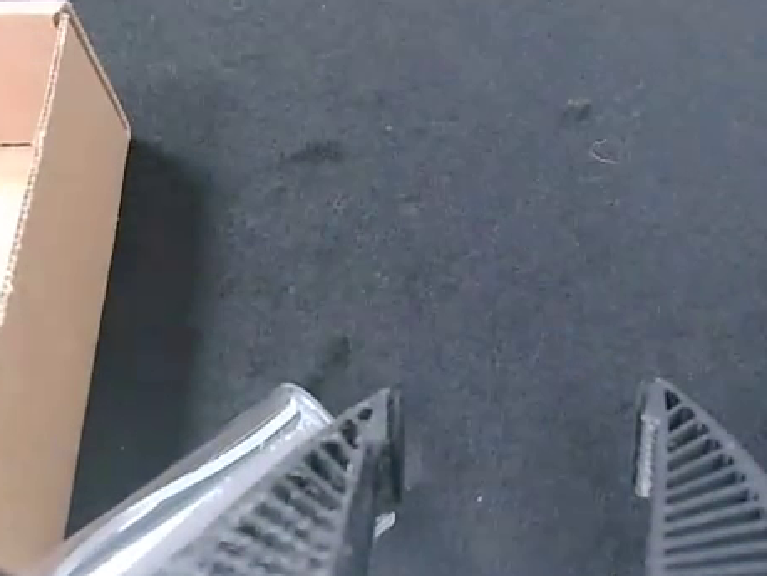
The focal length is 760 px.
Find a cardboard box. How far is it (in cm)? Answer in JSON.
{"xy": [25, 260], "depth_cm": 17.2}
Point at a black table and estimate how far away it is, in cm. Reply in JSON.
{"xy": [620, 176], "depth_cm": 24.5}
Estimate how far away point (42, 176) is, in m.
0.182
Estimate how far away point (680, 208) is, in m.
0.239
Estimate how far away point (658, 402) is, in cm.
13.0
